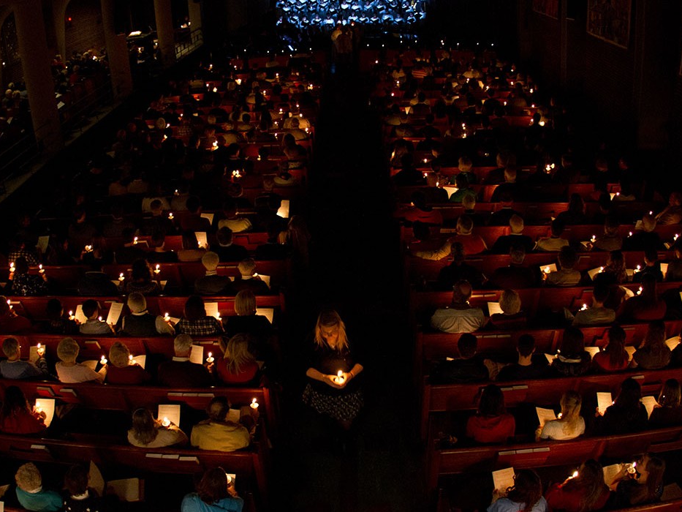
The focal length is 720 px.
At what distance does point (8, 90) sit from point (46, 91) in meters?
4.41

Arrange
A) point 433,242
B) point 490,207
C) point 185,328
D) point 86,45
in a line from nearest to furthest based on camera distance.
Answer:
point 185,328, point 433,242, point 490,207, point 86,45

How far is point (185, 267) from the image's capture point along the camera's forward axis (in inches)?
382

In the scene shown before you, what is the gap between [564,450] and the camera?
21.0ft

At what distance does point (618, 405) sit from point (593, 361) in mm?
904

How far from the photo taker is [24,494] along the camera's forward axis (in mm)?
5747

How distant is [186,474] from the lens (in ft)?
22.0

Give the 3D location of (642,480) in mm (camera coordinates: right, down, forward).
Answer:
(2437, 1813, 5815)

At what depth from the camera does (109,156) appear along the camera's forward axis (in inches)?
564

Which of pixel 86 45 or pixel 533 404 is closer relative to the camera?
pixel 533 404

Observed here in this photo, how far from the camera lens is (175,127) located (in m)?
15.5

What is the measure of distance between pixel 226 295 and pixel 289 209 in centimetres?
339

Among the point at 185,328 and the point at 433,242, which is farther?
the point at 433,242

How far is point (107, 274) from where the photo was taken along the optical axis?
9.43 m

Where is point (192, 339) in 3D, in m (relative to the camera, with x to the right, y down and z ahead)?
(-1.64, 0.92, 7.90)

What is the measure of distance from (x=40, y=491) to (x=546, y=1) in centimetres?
2106

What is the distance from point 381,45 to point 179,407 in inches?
851

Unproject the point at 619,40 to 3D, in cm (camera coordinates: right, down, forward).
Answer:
(633, -490, 1634)

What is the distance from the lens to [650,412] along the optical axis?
7.06 m

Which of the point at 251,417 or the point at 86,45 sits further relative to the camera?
the point at 86,45

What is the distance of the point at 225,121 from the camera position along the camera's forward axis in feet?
53.1

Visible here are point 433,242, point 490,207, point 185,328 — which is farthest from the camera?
point 490,207

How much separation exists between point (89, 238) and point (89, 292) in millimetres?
1871
